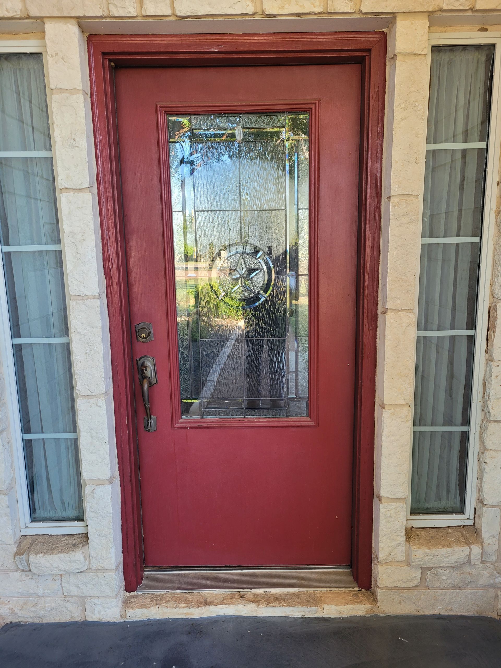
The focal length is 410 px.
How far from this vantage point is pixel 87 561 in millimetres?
1744

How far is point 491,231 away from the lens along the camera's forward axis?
1.64m

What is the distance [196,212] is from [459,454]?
157 centimetres

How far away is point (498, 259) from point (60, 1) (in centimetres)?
187

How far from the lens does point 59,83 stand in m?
1.48

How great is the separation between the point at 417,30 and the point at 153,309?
146 cm

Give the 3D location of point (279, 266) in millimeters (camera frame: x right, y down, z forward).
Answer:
(127, -296, 1764)

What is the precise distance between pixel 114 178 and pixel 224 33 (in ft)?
2.24

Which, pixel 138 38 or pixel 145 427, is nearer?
pixel 138 38

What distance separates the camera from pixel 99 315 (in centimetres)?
161

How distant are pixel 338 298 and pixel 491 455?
923mm

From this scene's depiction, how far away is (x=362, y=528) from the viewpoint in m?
1.83

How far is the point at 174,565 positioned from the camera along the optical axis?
6.47 ft

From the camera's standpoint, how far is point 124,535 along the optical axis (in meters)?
1.83

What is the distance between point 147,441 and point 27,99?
150 centimetres

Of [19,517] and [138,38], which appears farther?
[19,517]

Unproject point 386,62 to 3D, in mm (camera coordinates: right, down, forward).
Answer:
(515, -1029, 1536)

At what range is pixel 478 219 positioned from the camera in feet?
5.42

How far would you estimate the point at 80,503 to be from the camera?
1.84 meters

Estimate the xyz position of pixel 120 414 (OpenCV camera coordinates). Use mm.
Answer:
(-565, 349, 1757)
